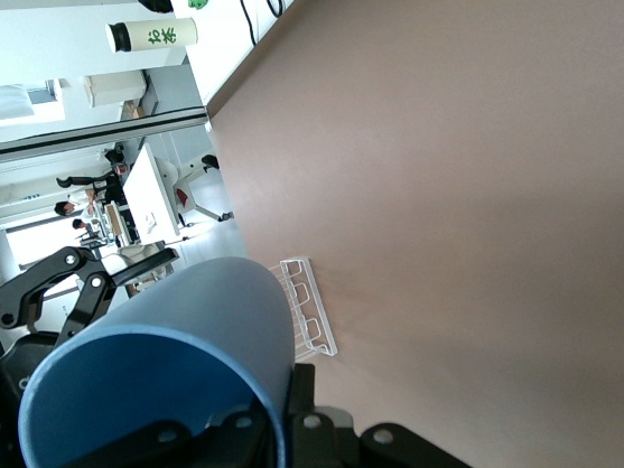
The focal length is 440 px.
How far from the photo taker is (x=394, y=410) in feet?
2.774

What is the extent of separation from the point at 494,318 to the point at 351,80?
1.295ft

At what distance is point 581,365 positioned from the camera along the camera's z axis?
46.2 centimetres

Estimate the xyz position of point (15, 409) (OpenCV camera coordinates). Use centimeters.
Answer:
(-18.2, 10.8, 26.7)

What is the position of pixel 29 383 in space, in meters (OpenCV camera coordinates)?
(-0.080, 0.043, 0.124)

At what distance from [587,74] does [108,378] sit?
426mm

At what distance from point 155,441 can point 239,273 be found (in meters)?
0.070

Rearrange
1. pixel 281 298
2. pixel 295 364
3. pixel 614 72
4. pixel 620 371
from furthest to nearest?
pixel 620 371
pixel 614 72
pixel 281 298
pixel 295 364

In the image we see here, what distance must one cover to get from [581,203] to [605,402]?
0.220m

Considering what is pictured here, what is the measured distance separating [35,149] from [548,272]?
115.0 centimetres

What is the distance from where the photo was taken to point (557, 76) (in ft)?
1.288

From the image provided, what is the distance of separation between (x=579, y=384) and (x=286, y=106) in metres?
0.653

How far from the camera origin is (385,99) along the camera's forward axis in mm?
598

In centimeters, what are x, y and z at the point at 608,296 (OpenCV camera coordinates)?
(29.0, 6.1, 41.4)

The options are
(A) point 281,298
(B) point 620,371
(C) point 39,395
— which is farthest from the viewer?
(B) point 620,371

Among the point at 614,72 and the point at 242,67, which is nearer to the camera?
the point at 614,72

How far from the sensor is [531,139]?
1.424 ft

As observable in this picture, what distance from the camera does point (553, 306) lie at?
47.0 cm

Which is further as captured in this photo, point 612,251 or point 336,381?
point 336,381

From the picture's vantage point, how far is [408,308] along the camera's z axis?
27.78 inches

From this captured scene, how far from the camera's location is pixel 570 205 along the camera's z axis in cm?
41.9

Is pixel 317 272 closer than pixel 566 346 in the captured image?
No

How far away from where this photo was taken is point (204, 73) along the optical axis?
1.165 m
